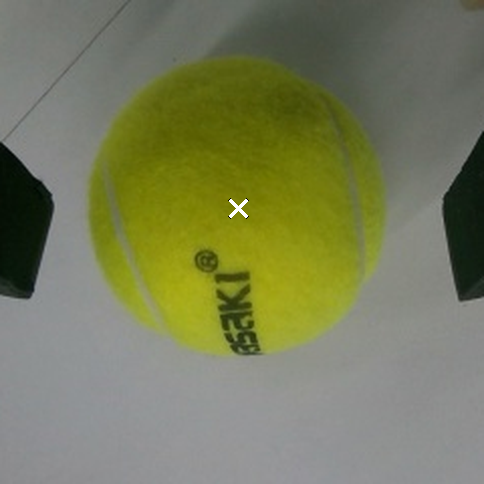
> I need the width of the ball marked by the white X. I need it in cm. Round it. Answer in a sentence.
To grasp the ball marked by the white X, the gripper must open about 6 cm.
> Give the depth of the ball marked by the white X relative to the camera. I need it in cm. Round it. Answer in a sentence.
The ball marked by the white X sits 7 cm from the camera.
